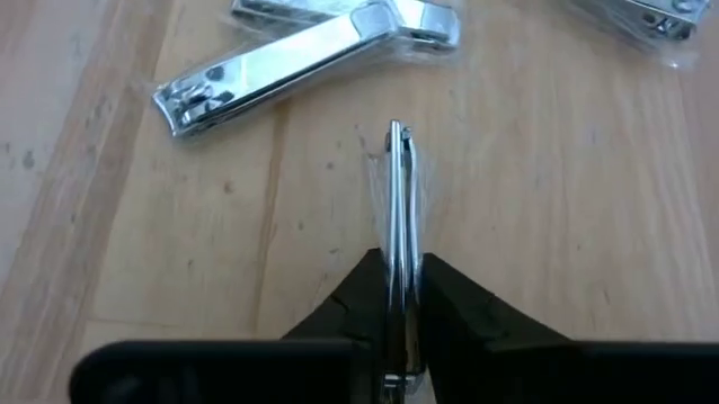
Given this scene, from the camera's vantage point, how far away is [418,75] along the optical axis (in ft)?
0.346

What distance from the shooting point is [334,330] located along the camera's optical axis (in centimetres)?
6.1

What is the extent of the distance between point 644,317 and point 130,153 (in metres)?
0.141

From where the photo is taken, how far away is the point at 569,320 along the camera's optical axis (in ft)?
0.298

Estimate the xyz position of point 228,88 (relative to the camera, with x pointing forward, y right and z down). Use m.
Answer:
(0.097, -0.035, -0.030)

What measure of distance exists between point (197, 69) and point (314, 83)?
0.105ft

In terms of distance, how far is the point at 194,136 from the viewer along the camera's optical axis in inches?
3.81

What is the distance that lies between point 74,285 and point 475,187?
4.04 inches

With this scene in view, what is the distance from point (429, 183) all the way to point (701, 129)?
8.7 cm

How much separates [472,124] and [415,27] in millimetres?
33

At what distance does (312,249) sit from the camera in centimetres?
9.2

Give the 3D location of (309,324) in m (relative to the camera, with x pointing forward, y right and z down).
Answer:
(0.063, -0.009, 0.021)

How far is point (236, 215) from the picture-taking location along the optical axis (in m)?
0.093

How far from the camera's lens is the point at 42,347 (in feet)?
0.286

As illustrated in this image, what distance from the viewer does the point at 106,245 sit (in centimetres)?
8.8

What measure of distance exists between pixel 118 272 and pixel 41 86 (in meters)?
0.059

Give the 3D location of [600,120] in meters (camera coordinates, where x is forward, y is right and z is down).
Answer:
(0.103, 0.069, -0.023)

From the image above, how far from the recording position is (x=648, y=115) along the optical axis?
0.106 metres
